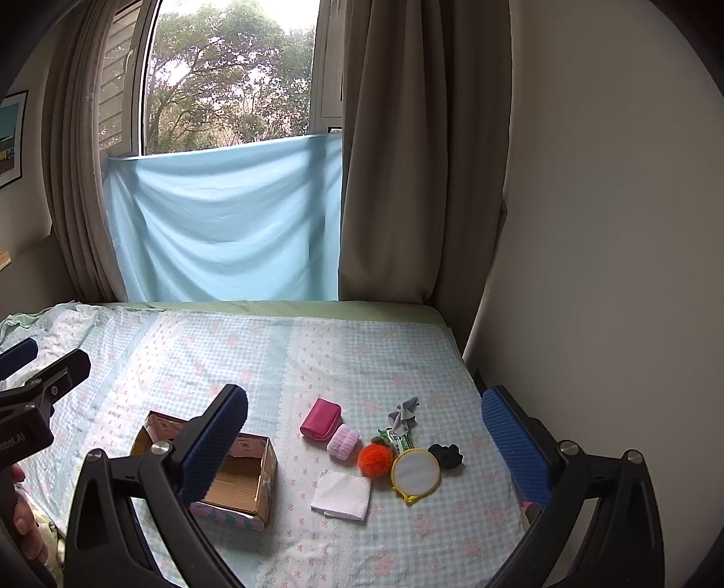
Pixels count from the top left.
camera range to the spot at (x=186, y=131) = 0.853 meters
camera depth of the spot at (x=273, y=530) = 0.403 meters
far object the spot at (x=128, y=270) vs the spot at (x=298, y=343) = The spot at (x=128, y=270)
